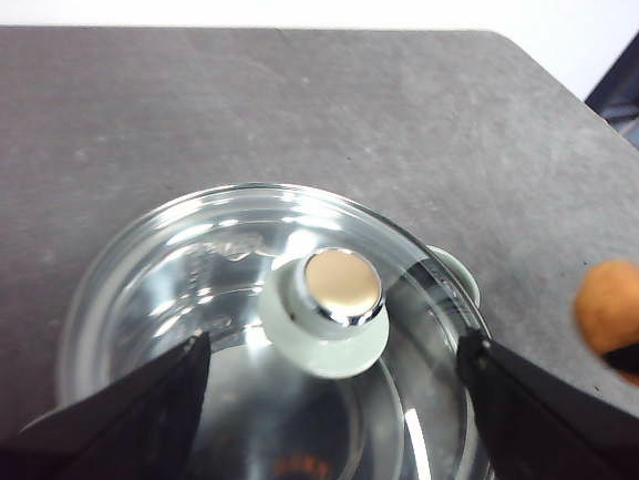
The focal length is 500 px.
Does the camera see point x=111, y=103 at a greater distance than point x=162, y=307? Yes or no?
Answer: Yes.
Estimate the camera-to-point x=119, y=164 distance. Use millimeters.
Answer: 503 millimetres.
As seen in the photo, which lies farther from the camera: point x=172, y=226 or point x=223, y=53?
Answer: Point x=223, y=53.
